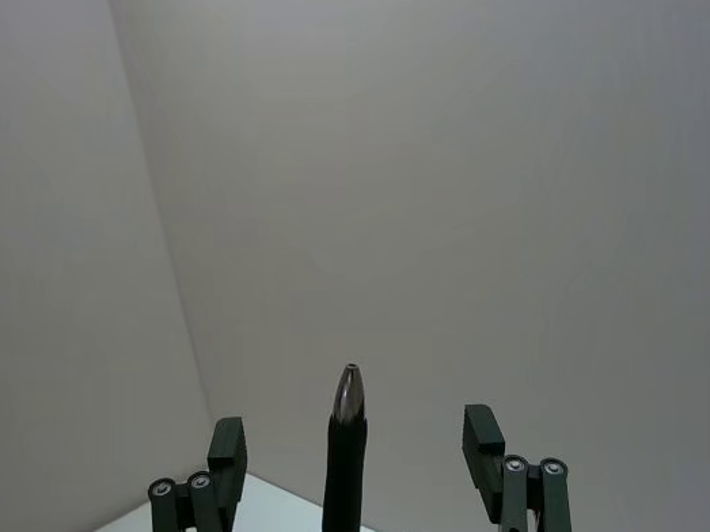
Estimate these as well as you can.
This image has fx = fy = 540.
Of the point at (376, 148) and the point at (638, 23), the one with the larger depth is the point at (376, 148).
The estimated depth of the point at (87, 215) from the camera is 75 cm.
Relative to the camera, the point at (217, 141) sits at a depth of 66 cm.
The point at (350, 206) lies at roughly 52 cm from the camera.
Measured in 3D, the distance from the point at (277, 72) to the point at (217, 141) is 15 cm.
